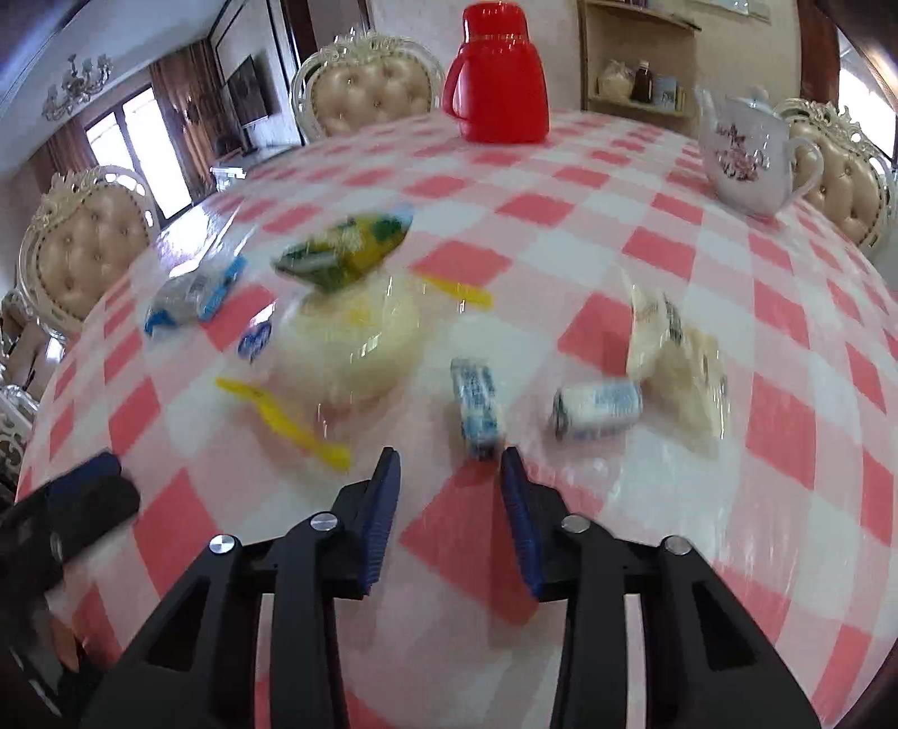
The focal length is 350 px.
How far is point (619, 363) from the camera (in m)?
0.155
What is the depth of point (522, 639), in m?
0.088
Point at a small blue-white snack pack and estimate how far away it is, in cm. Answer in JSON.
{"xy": [476, 406], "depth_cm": 12.5}
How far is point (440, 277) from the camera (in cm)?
21.1
